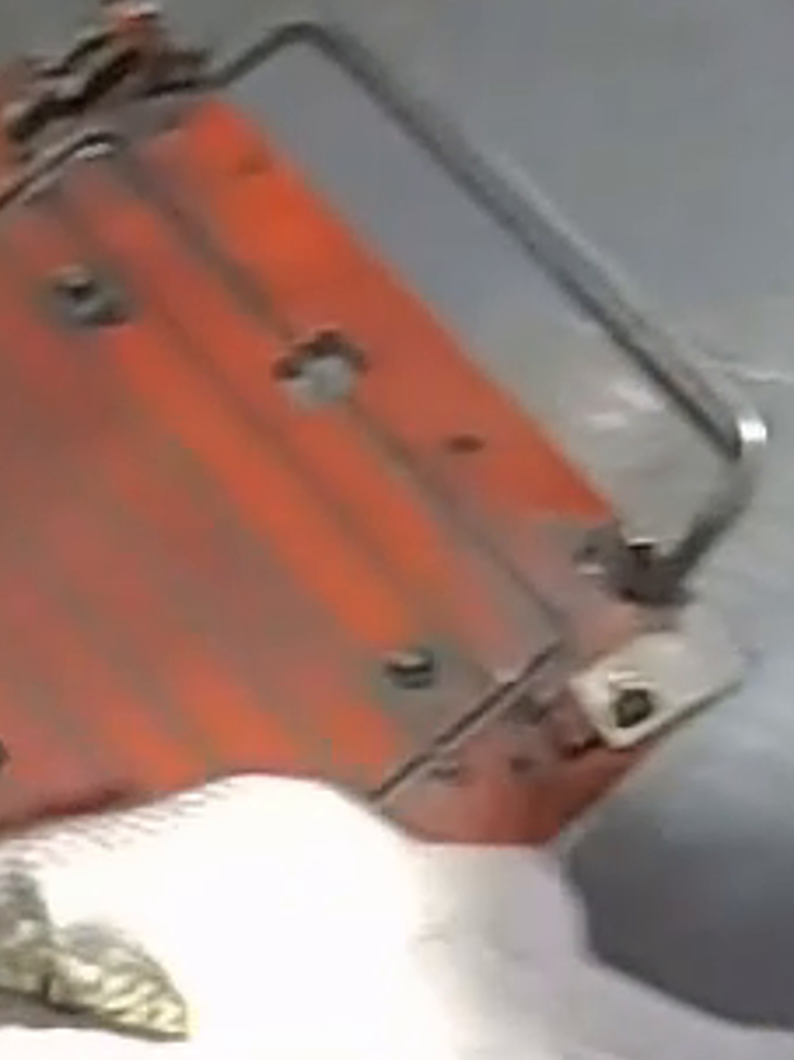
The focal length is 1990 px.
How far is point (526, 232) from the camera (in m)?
0.48
